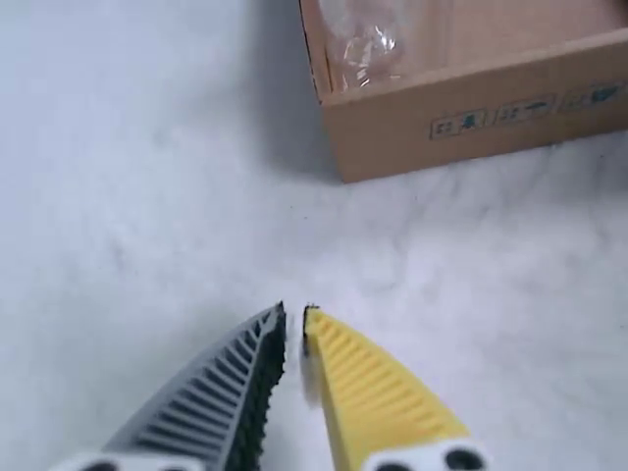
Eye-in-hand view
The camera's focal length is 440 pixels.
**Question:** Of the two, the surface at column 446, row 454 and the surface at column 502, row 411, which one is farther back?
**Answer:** the surface at column 502, row 411

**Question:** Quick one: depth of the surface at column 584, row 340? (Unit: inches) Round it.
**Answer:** 6 inches

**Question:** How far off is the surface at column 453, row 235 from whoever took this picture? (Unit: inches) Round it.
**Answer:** 6 inches

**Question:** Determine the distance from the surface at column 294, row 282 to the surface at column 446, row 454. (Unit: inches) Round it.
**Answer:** 4 inches

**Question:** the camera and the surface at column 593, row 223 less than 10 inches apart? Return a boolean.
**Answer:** true

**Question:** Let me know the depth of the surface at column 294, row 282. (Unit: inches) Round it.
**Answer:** 7 inches

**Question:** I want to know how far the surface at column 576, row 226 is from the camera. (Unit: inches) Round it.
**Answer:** 6 inches

